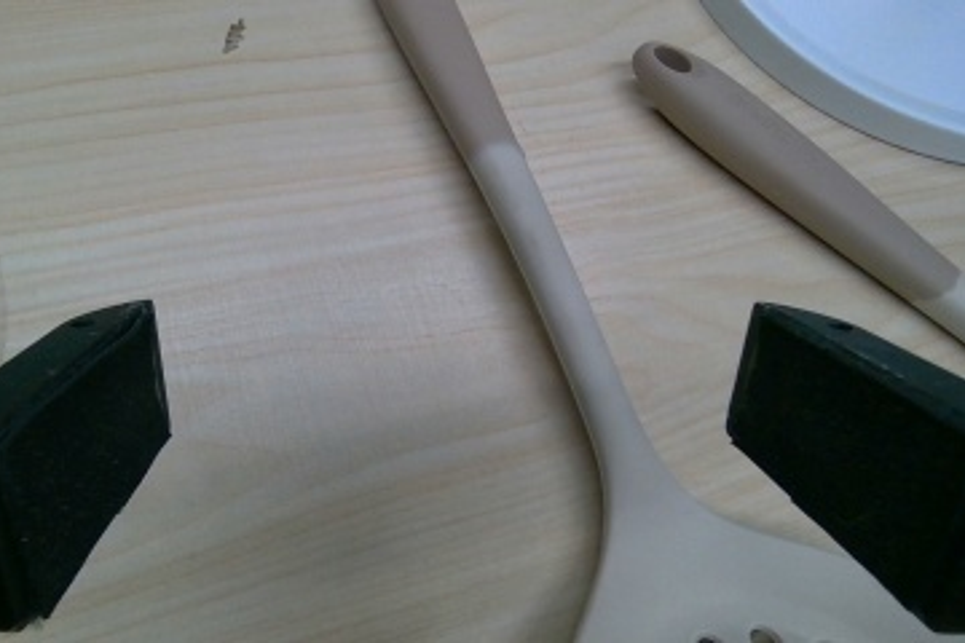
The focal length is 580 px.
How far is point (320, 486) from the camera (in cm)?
14.8
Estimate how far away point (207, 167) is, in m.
0.180
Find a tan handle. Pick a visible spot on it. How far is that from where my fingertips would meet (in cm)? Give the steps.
Where the fingertips would meet: pixel (458, 332), depth ≈ 11.2 cm
Tan handle: pixel (714, 111), depth ≈ 18.6 cm
Forward = object depth - fingertip depth = 18.6 - 11.2 = 7.4 cm
Right of the fingertips ≈ 8.9 cm
Down from the fingertips ≈ -7.0 cm
Total distance = √(forward² + right² + down²) = √(7.4² + 8.9² + (-7.0)²) = 13.5 cm
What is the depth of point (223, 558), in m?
0.140
